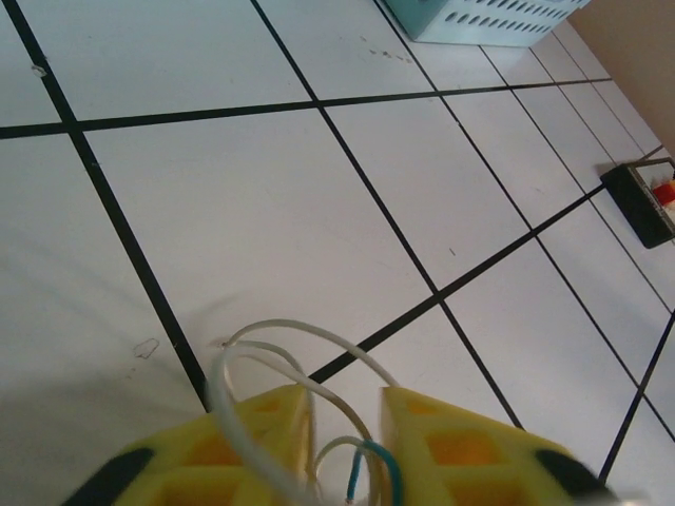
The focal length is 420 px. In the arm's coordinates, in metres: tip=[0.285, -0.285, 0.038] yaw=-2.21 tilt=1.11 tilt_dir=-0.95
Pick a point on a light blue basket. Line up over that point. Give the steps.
Light blue basket: pixel (517, 23)
Spot straight below the gripper: (284, 428)
Error right in the picture: about 0.154 m
Error up in the picture: about 0.293 m
Picture right, in the arm's axes = (cos(yaw), sin(yaw)) = (cos(-2.21), sin(-2.21)) = (-0.597, -0.803)
Picture up, in the arm's axes = (-sin(yaw), cos(yaw)) = (0.803, -0.597)
Move = error right * picture right + error up * picture up = 0.154 * (-0.597, -0.803) + 0.293 * (0.803, -0.597) = (0.143, -0.299) m
Target = tip + move = (0.285, -0.285) + (0.143, -0.299) = (0.428, -0.584) m
Distance to move = sqrt(0.143^2 + (-0.299)^2) = 0.331 m
Lined up before moving (within 0.02 m)? 0.331 >= 0.02, so no
